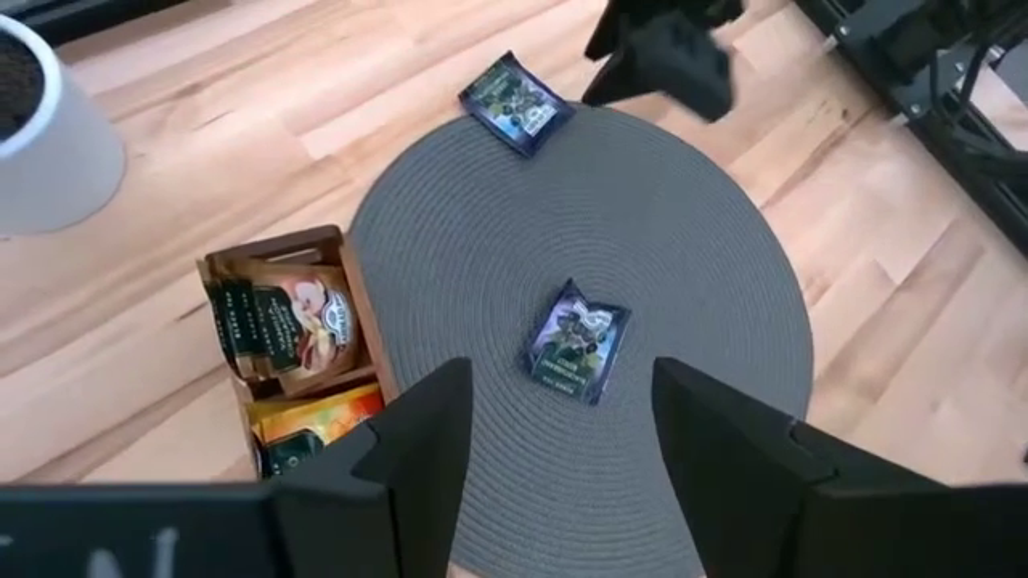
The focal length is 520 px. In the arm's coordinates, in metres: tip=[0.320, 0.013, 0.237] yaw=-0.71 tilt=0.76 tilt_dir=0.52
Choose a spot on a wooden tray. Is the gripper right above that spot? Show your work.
Wooden tray: pixel (297, 344)
Spot straight below the gripper: (419, 453)
Gap right in the picture ~ -0.074 m
Gap up in the picture ~ 0.049 m
Picture right, in the arm's axes = (cos(yaw), sin(yaw)) = (cos(-0.71), sin(-0.71)) = (0.758, -0.652)
Picture up, in the arm's axes = (-sin(yaw), cos(yaw)) = (0.652, 0.758)
Move = gap right * picture right + gap up * picture up = -0.074 * (0.758, -0.652) + 0.049 * (0.652, 0.758) = (-0.024, 0.085) m
Goal = tip + move = (0.320, 0.013) + (-0.024, 0.085) = (0.296, 0.098) m
Length of the move = sqrt((-0.024)**2 + 0.085**2) = 0.088 m
Lined up (within 0.02 m)? 0.088 >= 0.02, so no
